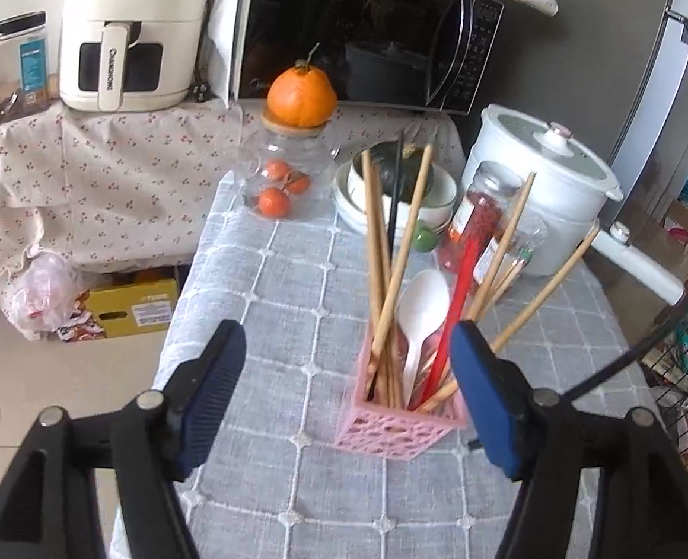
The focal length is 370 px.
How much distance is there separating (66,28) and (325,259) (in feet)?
1.655

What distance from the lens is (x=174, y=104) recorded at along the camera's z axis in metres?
0.470

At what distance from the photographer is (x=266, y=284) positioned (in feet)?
1.258

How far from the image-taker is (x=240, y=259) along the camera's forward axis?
0.396m

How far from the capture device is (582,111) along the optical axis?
1.825ft

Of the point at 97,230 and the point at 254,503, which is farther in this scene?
the point at 97,230

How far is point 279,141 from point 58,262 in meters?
0.383

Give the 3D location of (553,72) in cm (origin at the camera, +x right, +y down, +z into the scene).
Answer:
(44.5, -42.0, 58.0)

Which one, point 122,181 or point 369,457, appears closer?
point 369,457

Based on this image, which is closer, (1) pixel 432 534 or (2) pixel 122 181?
(1) pixel 432 534

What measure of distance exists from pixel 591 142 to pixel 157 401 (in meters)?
0.776

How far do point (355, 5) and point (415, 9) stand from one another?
10.2cm

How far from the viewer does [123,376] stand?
0.562m

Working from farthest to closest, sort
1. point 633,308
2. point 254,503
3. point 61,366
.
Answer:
1. point 633,308
2. point 61,366
3. point 254,503

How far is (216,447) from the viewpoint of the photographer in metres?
0.254

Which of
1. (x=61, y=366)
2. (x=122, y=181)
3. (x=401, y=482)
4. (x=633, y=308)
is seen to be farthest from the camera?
(x=633, y=308)

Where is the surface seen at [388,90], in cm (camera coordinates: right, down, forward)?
(7.4, -30.7, 53.8)

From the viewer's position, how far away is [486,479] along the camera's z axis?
0.900ft

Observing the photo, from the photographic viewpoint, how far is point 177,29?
379mm

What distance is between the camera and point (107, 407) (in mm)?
514

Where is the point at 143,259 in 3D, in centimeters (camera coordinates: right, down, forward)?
(-32.9, -2.4, 53.6)

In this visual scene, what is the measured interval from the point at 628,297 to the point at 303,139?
1326mm

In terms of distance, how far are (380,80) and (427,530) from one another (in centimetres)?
58.9
